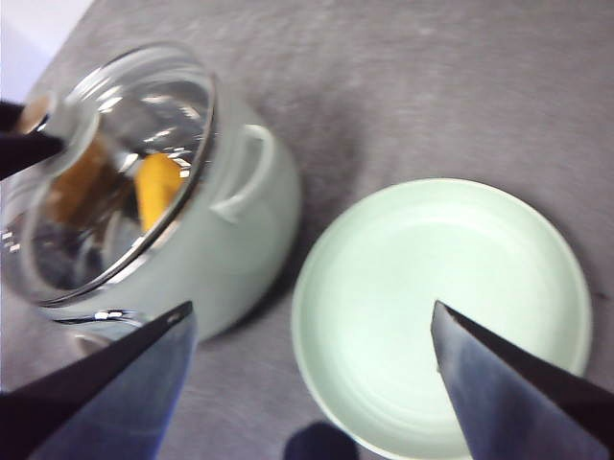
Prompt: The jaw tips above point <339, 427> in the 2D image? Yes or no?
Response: Yes.

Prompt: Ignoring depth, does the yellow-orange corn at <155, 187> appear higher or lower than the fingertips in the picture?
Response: Higher.

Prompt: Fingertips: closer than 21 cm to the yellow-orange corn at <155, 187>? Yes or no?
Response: No.

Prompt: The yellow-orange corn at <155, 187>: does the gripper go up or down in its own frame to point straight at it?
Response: Down.

